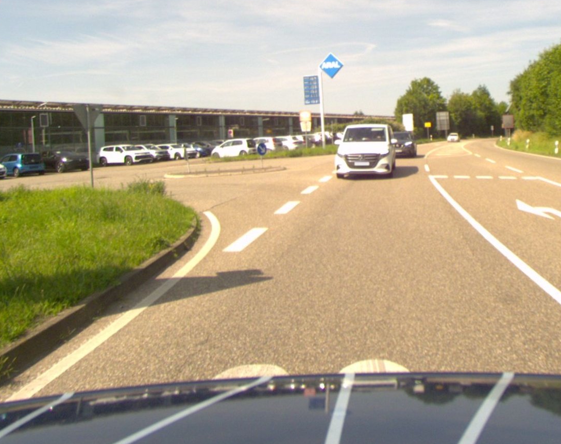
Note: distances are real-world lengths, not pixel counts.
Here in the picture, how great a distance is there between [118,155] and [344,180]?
2710 cm

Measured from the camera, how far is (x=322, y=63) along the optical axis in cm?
3628

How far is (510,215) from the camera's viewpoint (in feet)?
28.2

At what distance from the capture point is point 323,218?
942cm

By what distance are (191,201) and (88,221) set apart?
16.6 ft

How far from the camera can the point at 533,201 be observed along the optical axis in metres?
10.2

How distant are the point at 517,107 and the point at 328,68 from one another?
39711 mm

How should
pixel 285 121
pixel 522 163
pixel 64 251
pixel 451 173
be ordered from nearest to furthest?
pixel 64 251 < pixel 451 173 < pixel 522 163 < pixel 285 121

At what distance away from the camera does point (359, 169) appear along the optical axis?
14.7m

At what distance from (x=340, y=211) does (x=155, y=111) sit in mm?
39303

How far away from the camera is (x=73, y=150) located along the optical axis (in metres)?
39.5

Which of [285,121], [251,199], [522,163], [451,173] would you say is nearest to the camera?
[251,199]

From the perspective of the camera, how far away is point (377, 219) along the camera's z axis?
29.1 ft

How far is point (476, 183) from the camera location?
13.8 metres

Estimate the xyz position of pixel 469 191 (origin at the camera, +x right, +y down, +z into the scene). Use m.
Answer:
(5.13, -0.79, 12.09)

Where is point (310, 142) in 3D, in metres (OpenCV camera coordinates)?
(2.91, -7.03, 41.01)

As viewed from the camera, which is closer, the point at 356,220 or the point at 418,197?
the point at 356,220

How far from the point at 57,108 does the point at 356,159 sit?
3305cm

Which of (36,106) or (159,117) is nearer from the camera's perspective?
(36,106)

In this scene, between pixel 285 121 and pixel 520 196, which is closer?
pixel 520 196

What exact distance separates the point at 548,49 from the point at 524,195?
35.0 meters

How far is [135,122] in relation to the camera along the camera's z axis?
50.6 metres

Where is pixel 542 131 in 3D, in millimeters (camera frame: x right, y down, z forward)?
(27023, -8979, 44077)
